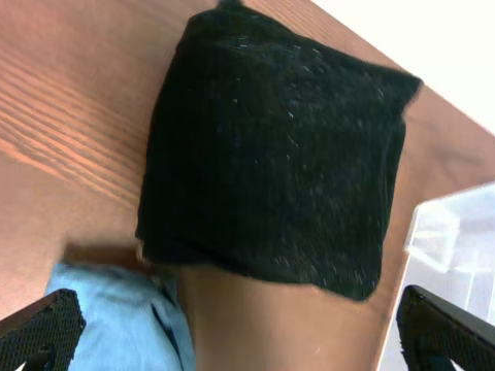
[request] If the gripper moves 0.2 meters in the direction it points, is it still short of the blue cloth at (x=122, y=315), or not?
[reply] no
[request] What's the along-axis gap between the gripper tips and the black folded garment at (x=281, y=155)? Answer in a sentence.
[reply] In the gripper's forward direction, the gap from the tips to the black folded garment at (x=281, y=155) measures 9.3 inches.
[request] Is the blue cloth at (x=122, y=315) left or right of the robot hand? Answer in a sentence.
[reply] Horizontally, the blue cloth at (x=122, y=315) is offset from the gripper to the left.
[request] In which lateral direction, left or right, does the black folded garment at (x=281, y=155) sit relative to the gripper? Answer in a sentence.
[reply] In the photo, the black folded garment at (x=281, y=155) is found to the right of the gripper.
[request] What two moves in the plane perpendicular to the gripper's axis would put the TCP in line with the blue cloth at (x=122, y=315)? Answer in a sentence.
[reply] To line the gripper up with the blue cloth at (x=122, y=315) in its own frame, it should move 3.0 inches left and 4.6 inches down.
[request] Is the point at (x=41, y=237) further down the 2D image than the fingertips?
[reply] No.
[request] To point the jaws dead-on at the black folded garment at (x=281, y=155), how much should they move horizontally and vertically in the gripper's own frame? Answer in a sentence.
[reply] The sideways and vertical offset from the gripper's axis to the black folded garment at (x=281, y=155) is 1.9 inches right and 1.7 inches down.
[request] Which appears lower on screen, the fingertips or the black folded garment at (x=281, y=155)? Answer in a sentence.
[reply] In the picture, the fingertips appear lower than the black folded garment at (x=281, y=155).
